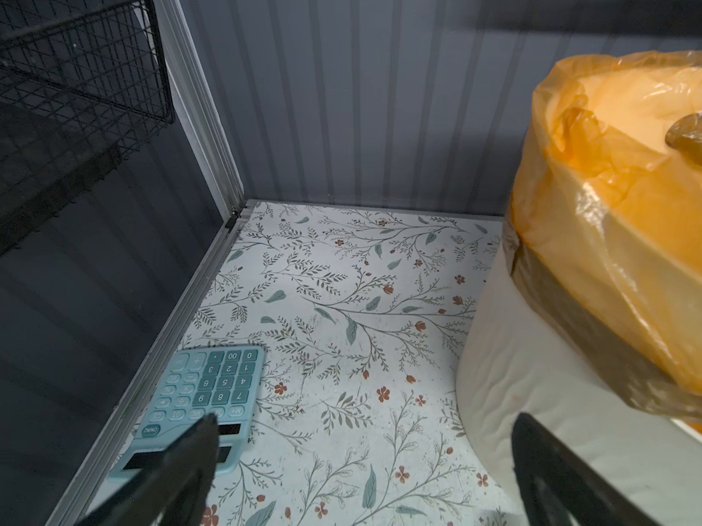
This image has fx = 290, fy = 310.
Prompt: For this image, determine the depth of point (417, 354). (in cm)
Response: around 39.2 cm

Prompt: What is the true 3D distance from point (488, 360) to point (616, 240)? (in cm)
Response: around 15.6 cm

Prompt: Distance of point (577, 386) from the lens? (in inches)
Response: around 5.7 in

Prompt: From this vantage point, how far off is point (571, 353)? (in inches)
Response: around 5.5 in

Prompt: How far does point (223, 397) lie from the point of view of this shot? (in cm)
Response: around 34.6 cm

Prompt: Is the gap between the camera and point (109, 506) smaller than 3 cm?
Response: no

